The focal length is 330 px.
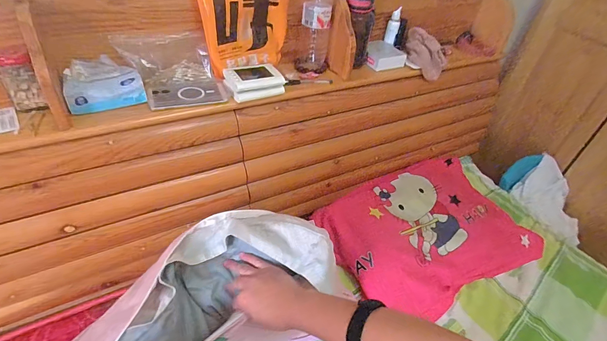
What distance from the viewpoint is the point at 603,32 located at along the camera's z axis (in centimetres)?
94.7

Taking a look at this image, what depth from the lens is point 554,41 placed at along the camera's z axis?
3.640 ft

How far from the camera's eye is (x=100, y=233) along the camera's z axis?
2.308ft

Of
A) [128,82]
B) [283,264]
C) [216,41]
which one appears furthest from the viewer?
[216,41]

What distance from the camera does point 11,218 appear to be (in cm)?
59.7

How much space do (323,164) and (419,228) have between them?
319mm

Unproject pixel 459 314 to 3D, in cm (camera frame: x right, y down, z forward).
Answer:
(40.3, 37.3, 84.4)

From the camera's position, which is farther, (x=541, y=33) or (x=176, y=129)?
(x=541, y=33)

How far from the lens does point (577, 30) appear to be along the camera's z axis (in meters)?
1.02

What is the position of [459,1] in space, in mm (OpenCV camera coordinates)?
(484, -524, 1033)

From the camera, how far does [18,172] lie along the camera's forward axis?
583mm

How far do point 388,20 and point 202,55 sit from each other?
21.68 inches

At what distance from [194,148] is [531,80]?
4.150ft

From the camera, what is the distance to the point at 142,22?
665 mm

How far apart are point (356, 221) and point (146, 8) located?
2.203 feet

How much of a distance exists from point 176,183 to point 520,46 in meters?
1.30

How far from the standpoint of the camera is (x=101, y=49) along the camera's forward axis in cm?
65.8

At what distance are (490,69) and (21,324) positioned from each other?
143.3 centimetres

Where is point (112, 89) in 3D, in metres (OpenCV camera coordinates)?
(-0.363, -0.154, 0.643)

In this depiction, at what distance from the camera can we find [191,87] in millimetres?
725

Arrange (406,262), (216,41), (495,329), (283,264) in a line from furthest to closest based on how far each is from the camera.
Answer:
1. (495,329)
2. (406,262)
3. (216,41)
4. (283,264)

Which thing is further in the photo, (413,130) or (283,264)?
(413,130)

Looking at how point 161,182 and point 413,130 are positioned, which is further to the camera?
point 413,130
